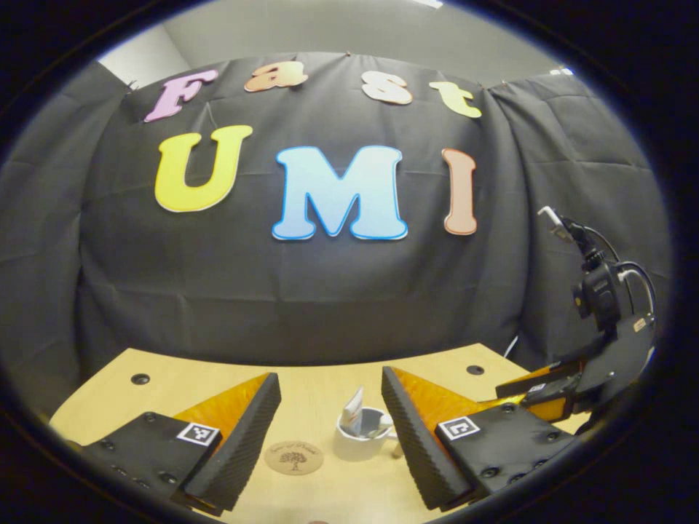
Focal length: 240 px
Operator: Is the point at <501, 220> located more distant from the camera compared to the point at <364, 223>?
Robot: Yes.
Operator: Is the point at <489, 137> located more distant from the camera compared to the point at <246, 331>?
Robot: Yes.
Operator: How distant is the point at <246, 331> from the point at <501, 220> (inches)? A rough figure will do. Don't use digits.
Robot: Forty inches.
